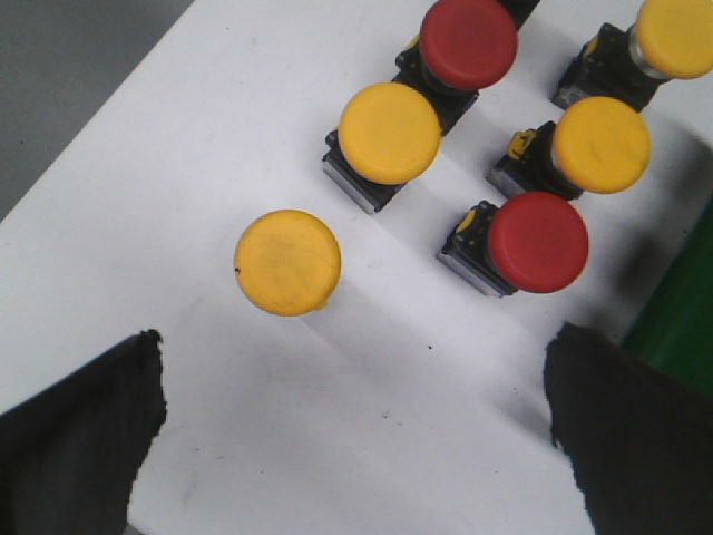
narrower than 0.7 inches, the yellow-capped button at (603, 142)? nope
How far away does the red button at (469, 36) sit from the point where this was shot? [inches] 8
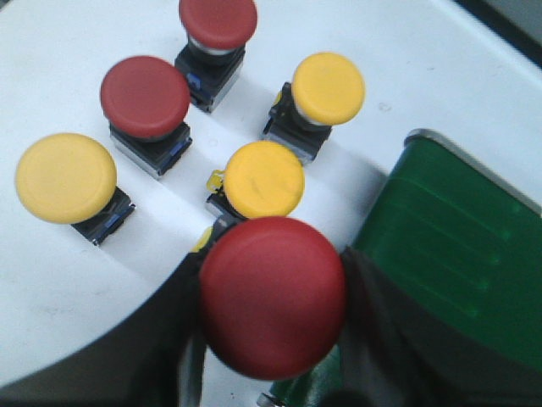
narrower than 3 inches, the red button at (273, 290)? yep
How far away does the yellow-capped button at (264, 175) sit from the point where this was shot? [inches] 8
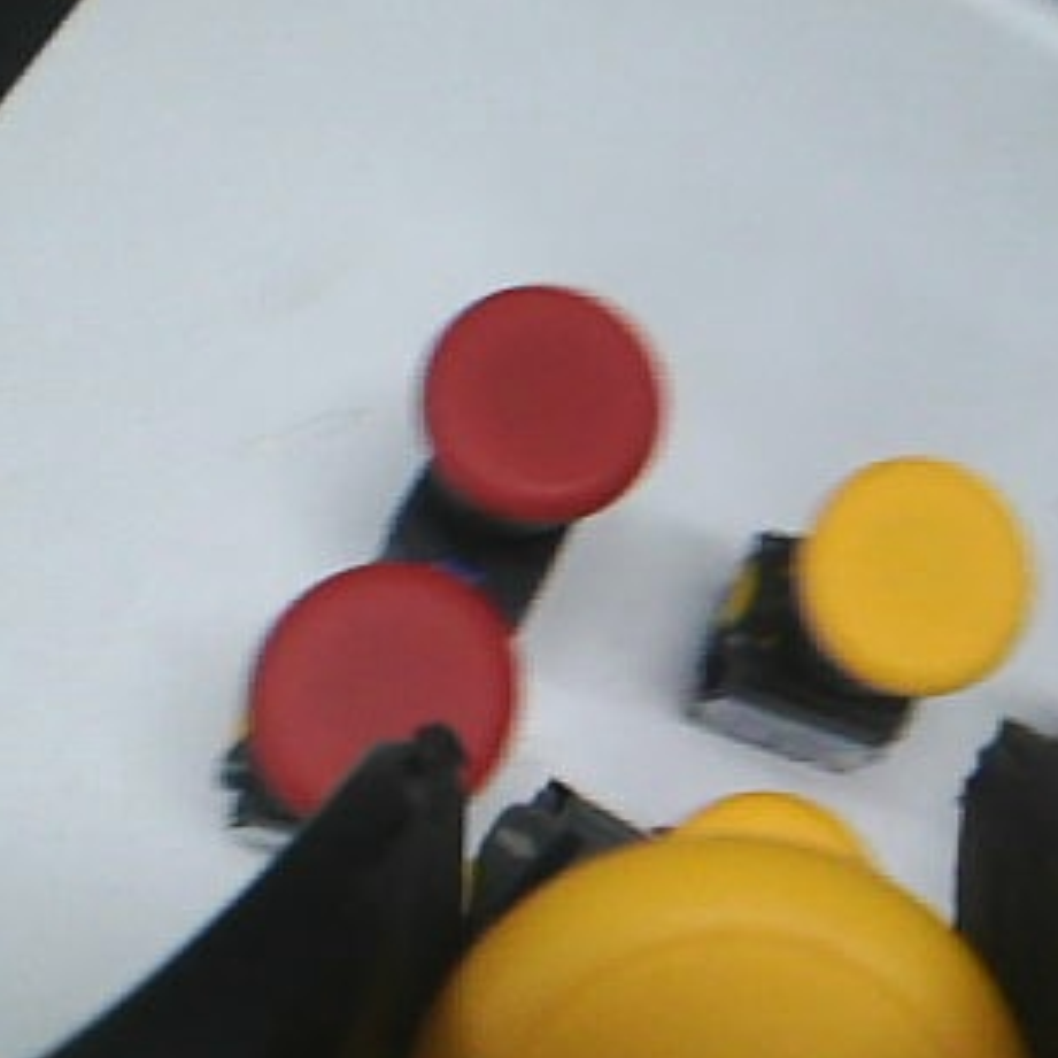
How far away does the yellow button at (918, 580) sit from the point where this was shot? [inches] 10
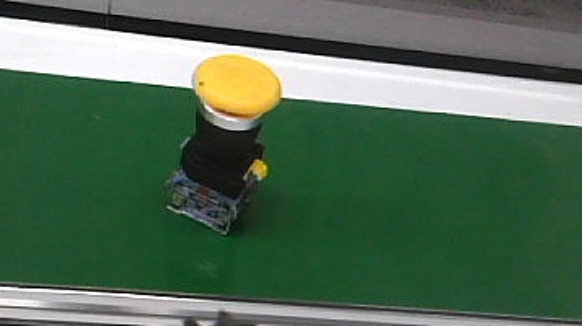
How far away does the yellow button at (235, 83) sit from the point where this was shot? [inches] 13
